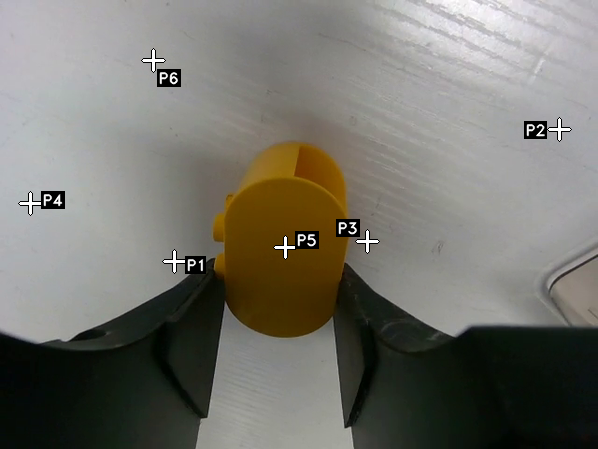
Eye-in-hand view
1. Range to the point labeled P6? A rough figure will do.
121 millimeters.
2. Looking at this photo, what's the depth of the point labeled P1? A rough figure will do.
163 millimeters.
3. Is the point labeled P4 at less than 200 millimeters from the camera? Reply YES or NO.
YES.
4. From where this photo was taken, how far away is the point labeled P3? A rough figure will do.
148 millimeters.
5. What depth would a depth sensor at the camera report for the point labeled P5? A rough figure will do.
114 millimeters.
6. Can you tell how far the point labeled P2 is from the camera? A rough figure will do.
118 millimeters.
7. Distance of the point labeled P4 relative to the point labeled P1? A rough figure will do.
65 millimeters.
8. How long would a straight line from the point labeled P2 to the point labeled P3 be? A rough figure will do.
74 millimeters.
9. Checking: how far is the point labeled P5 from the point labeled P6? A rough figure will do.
76 millimeters.
